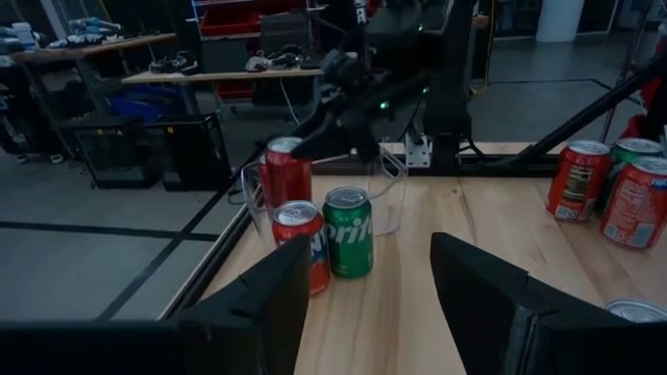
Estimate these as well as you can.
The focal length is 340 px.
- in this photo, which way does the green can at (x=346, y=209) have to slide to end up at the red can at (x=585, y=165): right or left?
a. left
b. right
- b
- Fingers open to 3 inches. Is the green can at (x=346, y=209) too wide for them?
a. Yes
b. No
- b
